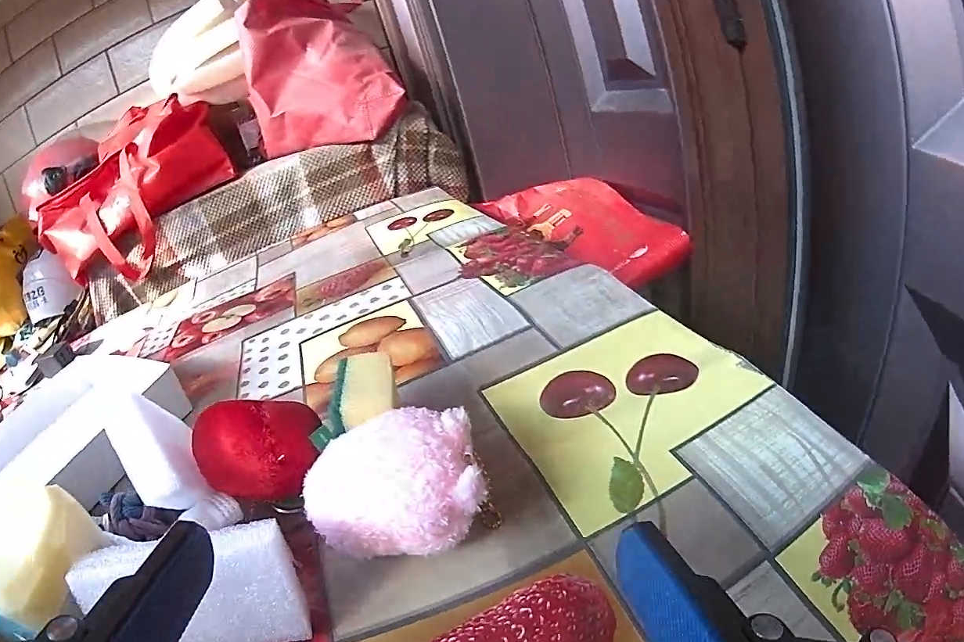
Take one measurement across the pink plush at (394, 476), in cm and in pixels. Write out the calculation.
Actual span ≈ 5.9 cm
Edges: (391, 409), (398, 555)
Apparent span = √((398 − 391)² + (555 − 409)²) = 146 px
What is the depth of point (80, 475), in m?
0.271
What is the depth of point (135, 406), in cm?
18.3
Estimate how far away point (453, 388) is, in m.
0.278
